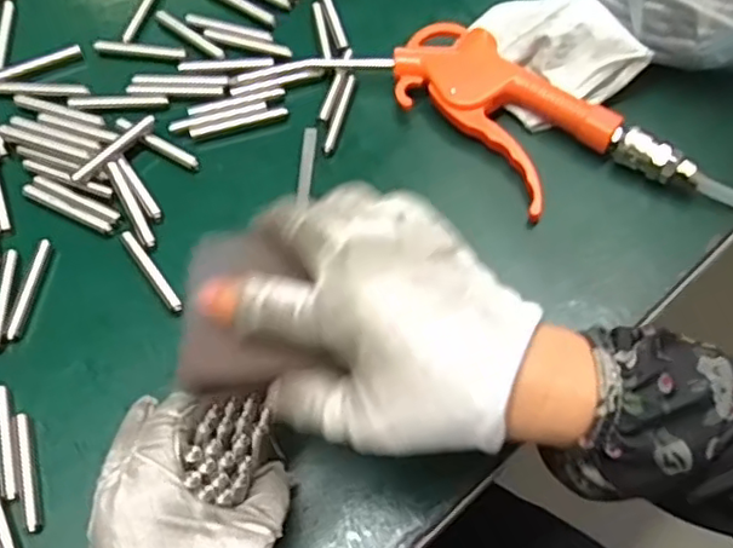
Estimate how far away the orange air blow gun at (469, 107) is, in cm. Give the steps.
Edges: (297, 64), (696, 183)
Actual span ~ 24.7 cm
Apparent span = sqrt((696 - 297)**2 + (183 - 64)**2) = 416 px
Focal length ~ 720 px
Distance from the camera = focal length * actual span / apparent span = 720 * 24.7 / 416 = 42.8 cm
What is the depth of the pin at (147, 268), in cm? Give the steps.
Edges: (122, 231), (180, 314)
Actual span ~ 5.4 cm
Apparent span = sqrt((180 - 122)**2 + (314 - 231)**2) = 101 px
Distance from the camera = focal length * actual span / apparent span = 720 * 5.4 / 101 = 38.5 cm
